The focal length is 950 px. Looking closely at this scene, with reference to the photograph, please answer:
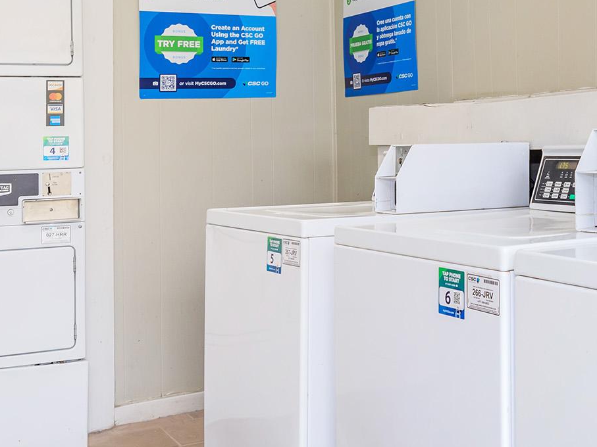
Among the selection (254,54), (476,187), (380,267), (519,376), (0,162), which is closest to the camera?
(519,376)

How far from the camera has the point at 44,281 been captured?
146 inches

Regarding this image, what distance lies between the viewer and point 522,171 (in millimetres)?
2937

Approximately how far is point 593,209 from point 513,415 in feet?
1.79

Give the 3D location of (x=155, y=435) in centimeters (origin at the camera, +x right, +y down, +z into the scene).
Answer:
(-57, 86, 397)

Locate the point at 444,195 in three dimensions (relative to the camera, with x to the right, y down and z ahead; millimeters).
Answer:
(426, -81, 2722)

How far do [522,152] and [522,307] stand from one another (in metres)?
1.39

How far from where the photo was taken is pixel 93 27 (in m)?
4.00

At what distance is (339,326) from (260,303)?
0.42m

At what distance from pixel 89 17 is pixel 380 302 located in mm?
2405

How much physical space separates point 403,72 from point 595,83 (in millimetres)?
1161

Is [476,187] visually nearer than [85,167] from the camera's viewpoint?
Yes

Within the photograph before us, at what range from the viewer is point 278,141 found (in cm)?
440

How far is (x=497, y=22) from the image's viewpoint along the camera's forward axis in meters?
3.33

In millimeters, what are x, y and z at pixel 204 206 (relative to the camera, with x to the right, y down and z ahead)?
(-405, -75, 4282)

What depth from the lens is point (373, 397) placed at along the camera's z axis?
211cm

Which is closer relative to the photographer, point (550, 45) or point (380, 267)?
point (380, 267)

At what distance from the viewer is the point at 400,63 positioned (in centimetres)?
393

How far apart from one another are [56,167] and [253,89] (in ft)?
3.36

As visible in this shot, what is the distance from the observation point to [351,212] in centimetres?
267

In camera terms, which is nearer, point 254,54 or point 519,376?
point 519,376

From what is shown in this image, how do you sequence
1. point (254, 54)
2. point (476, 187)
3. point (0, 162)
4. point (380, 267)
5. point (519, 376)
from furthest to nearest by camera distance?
point (254, 54) > point (0, 162) > point (476, 187) > point (380, 267) > point (519, 376)

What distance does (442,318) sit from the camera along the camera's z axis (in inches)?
73.0
